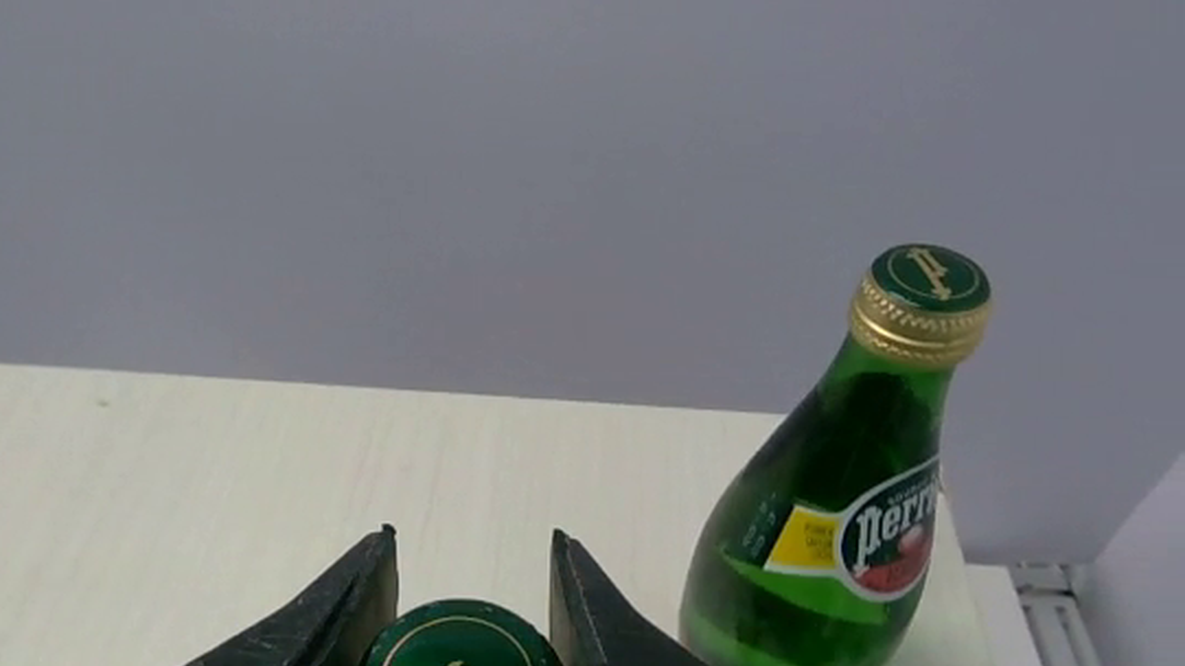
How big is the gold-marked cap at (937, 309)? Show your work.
Real size ~ 2.7 cm
Endpoints: (861, 285), (984, 325)
Size in pixels = sqrt((984 - 861)**2 + (325 - 285)**2) = 129 px
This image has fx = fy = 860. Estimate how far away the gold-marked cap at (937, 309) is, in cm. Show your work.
Distance from the camera = focal length * real size / size in pixels = 860 * 2.7 / 129 = 18.0 cm
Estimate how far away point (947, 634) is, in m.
0.330
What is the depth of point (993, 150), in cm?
49.8
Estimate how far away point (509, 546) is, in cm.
36.9
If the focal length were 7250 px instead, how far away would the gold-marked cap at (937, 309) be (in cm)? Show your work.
Distance from the camera = focal length * real size / size in pixels = 7250 * 2.7 / 129 = 151.7 cm
